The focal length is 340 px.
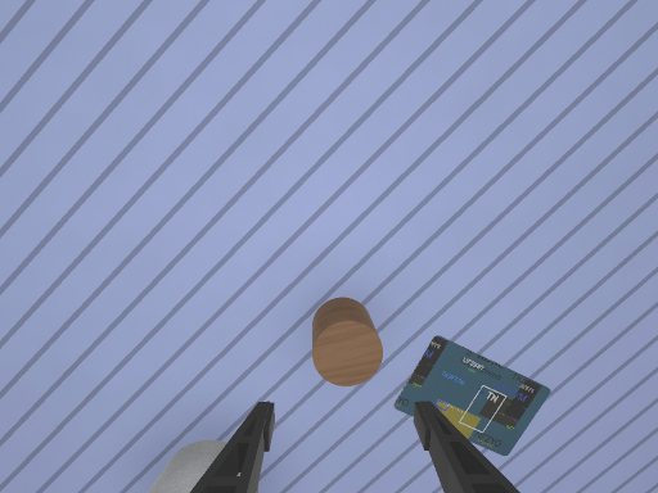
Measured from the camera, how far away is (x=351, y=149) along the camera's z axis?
181 mm

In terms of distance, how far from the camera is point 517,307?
0.666 ft

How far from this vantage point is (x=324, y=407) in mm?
209

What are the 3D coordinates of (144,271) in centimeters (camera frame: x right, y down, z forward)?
(-10.1, 1.4, 18.8)

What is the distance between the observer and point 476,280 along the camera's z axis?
198mm

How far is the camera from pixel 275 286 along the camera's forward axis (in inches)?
7.60

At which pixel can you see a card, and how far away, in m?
(474, 394), 0.212 m

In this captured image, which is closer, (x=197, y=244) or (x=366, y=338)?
(x=366, y=338)

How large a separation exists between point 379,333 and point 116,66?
19.7 cm

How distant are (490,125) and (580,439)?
0.691ft

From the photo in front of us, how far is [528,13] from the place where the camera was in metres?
0.173

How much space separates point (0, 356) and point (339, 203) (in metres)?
0.209

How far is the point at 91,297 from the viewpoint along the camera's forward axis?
0.620 ft

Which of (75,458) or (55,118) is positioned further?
(75,458)

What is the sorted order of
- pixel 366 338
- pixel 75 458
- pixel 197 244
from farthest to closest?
pixel 75 458 → pixel 197 244 → pixel 366 338

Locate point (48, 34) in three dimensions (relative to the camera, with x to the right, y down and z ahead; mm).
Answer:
(-134, -102, 163)

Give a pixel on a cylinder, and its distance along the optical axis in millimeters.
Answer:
(345, 343), 165 millimeters

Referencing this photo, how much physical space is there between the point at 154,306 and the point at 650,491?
34.8cm

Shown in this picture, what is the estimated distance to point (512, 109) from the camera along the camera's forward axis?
0.594 feet
